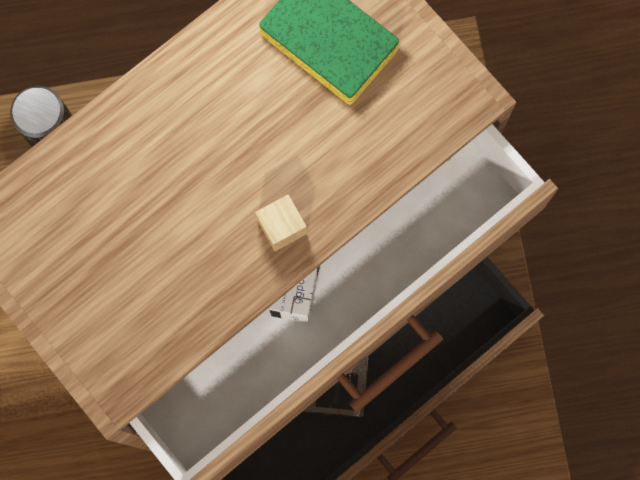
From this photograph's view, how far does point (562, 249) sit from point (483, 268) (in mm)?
819

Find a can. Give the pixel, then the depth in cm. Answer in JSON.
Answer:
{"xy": [38, 113], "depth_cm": 161.4}

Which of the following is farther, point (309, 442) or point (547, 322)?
point (547, 322)

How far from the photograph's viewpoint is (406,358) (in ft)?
3.945

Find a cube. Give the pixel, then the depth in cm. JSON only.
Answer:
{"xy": [281, 222], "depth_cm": 114.0}

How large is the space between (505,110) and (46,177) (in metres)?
0.417

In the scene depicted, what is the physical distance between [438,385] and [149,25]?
119.1 cm

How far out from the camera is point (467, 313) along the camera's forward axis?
65.66 inches

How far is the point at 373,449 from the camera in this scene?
155.3cm

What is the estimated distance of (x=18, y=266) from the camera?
1.168 m

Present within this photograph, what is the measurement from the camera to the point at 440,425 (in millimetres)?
1598

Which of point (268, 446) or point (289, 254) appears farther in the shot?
point (268, 446)

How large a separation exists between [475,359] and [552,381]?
0.825 meters

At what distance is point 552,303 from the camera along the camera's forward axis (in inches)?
94.49

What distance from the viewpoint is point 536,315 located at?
1.582m

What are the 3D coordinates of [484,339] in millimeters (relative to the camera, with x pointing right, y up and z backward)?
(207, -125, -1661)

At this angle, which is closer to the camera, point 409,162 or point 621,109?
point 409,162

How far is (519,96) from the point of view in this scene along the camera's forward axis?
247.6 cm

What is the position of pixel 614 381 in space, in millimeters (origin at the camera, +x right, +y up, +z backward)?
(529, -254, -2372)
